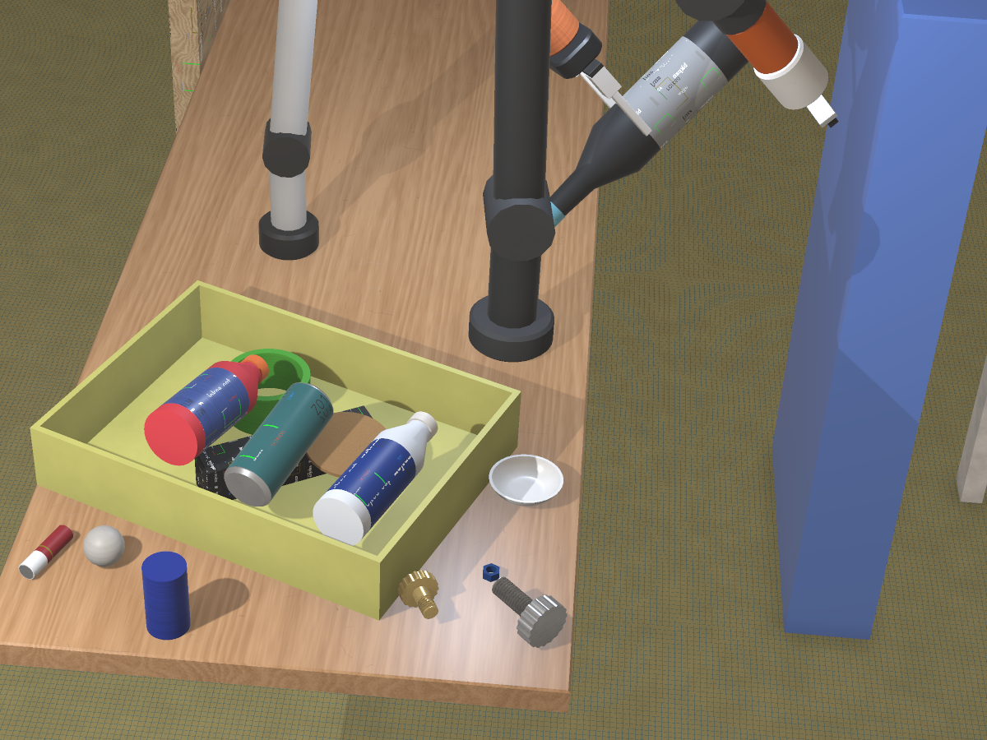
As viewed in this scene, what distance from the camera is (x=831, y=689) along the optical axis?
3087 mm

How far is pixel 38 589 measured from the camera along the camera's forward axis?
1.882 metres

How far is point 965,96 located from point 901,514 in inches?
41.62

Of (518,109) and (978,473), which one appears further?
(978,473)

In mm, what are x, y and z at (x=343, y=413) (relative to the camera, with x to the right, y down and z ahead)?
(-155, 46, 2029)

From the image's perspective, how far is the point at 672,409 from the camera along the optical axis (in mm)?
3638

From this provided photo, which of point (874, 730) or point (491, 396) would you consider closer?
point (491, 396)

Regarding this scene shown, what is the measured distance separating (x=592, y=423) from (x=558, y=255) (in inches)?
48.73

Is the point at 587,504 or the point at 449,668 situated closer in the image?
the point at 449,668

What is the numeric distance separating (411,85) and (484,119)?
132 mm

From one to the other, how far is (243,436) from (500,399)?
275 mm

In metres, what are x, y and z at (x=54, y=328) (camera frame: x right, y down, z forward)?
(-0.838, -0.079, 3.748)

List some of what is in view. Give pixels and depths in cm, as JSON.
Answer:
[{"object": "bolt", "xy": [419, 592], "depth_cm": 186.6}]

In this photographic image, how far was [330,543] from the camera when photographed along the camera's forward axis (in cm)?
184.4

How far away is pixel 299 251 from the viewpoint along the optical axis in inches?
92.09

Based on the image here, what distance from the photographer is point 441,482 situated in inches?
75.63

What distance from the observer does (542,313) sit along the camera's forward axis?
222.4cm

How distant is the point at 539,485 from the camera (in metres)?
2.033
